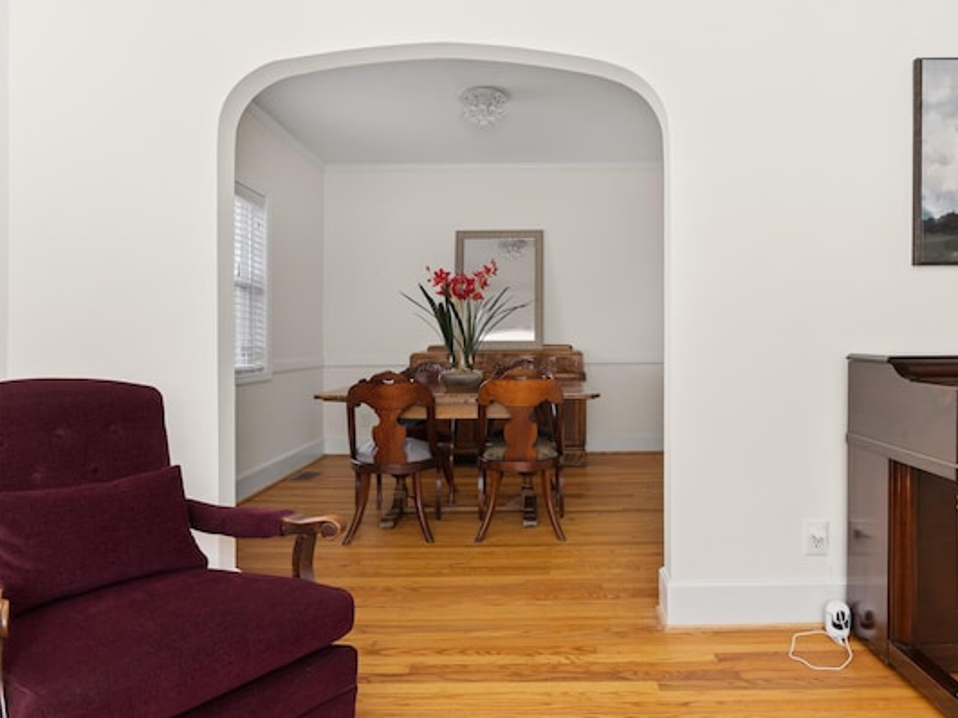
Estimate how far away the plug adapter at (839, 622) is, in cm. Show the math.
Opposite edges: (838, 600), (838, 643)
Real span ≈ 15.4 cm
Span in the image = 643 − 600 = 43 px
Focal length ≈ 750 px
Distance = focal length × real span / span in the image = 750 × 15.4 / 43 = 268.6 cm
